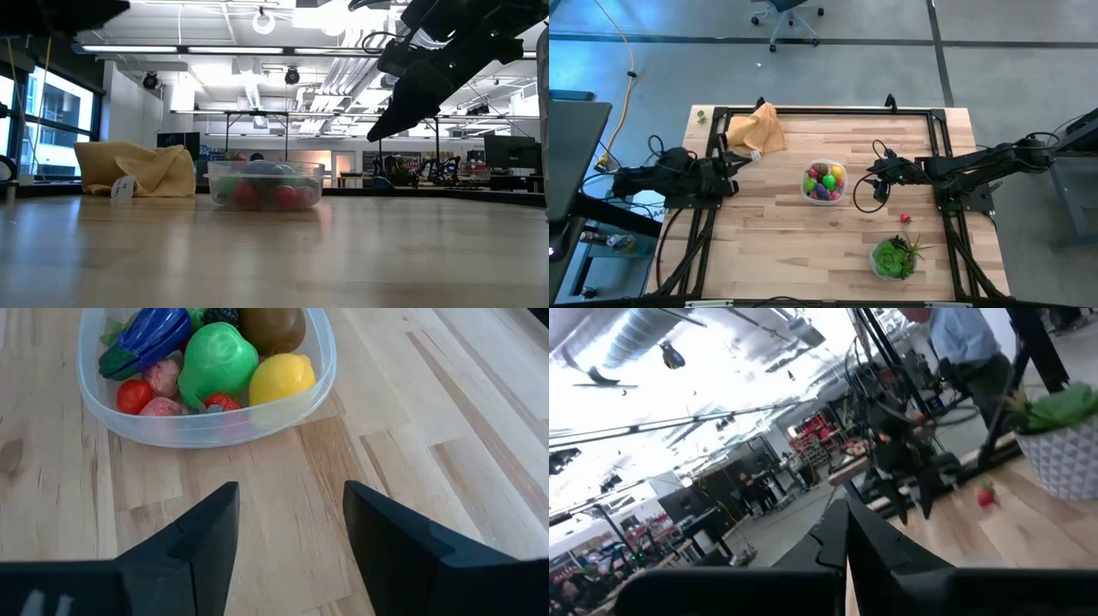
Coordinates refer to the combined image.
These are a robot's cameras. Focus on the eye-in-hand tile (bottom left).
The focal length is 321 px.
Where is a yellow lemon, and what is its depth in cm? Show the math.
Pixel: (280, 379)
Edges: (248, 386), (311, 367)
Apparent size = sqrt((311 - 248)**2 + (386 - 367)**2) = 66 px
Real size ~ 4.4 cm
Distance = focal length * real size / apparent size = 321 * 4.4 / 66 = 21.4 cm
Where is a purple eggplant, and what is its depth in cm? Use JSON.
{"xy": [146, 333], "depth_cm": 20.6}
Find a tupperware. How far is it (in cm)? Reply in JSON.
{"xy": [206, 420], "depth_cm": 19.9}
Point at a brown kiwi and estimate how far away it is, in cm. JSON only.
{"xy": [271, 313], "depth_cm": 22.6}
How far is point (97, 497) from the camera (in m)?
0.206
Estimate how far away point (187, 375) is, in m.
0.215
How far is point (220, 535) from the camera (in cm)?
7.9
